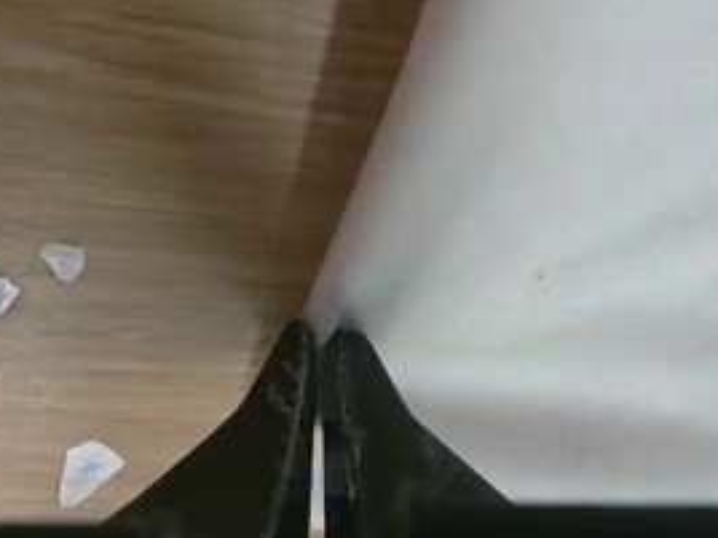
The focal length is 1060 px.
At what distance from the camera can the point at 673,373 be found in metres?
0.166

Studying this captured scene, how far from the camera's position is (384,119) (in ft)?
0.421

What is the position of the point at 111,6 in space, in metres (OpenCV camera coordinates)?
(-0.026, -0.028, 0.109)

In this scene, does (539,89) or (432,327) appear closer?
(539,89)

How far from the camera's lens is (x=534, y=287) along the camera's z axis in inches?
5.75

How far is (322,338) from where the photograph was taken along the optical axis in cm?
14.5

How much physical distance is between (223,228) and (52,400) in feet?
0.126

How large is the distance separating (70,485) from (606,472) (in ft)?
0.288

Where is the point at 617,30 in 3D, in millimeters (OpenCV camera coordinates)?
(30, -28, 122)

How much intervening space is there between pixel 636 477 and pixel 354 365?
79 mm

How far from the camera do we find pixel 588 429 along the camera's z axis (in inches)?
6.71

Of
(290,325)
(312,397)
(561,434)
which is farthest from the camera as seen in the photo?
(561,434)

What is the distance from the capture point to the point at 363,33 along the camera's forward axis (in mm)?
119

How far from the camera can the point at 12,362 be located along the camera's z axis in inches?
5.60

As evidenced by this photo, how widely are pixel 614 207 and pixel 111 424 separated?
79 millimetres

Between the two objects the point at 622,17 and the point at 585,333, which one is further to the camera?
the point at 585,333

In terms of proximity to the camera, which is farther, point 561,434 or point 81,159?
point 561,434

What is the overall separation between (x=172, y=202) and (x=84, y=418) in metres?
0.042

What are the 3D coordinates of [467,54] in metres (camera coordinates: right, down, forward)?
(0.013, -0.025, 0.121)

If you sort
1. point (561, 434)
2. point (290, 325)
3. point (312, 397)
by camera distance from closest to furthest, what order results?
point (312, 397), point (290, 325), point (561, 434)

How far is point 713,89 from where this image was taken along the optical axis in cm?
13.0

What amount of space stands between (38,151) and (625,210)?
0.075 metres

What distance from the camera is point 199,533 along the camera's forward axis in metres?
0.078
